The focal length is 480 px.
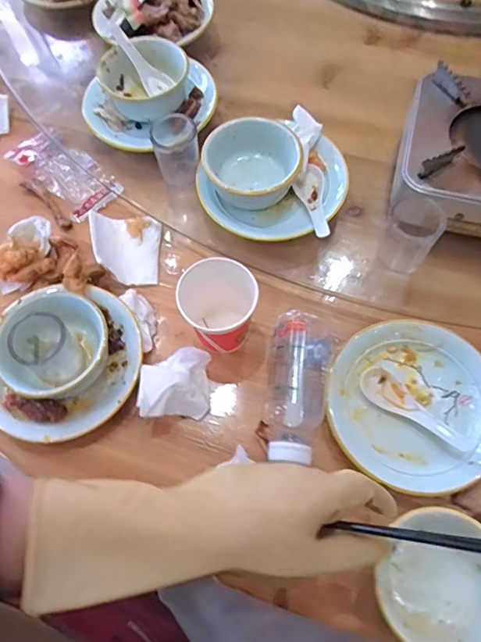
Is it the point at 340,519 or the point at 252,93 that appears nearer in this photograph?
the point at 340,519

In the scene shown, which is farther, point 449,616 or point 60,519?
point 449,616

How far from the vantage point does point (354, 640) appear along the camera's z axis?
1.017 metres

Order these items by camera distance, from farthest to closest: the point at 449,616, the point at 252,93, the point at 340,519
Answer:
the point at 252,93, the point at 449,616, the point at 340,519

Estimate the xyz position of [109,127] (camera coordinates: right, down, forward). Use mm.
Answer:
(-168, -248, 611)

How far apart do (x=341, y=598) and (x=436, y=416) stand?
0.191 metres

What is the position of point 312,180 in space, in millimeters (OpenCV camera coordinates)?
(85, -164, 559)

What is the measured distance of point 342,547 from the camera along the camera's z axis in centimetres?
32.6

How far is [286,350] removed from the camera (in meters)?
0.464

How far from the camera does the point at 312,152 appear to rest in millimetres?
564

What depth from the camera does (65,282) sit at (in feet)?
1.730

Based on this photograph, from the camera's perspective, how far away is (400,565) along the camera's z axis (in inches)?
16.77

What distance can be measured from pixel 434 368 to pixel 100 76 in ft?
1.737

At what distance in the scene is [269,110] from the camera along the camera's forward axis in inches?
26.29

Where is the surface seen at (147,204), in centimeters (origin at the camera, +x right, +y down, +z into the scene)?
(-11.8, -14.7, 60.2)

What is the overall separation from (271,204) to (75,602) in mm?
428

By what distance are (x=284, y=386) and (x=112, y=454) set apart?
0.190 m

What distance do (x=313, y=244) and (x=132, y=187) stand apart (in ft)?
0.795

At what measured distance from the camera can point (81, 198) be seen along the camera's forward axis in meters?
0.599

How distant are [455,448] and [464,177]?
279mm

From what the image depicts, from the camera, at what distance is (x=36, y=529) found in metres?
0.288

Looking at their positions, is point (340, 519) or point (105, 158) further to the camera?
point (105, 158)

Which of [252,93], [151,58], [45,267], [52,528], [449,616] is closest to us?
[52,528]
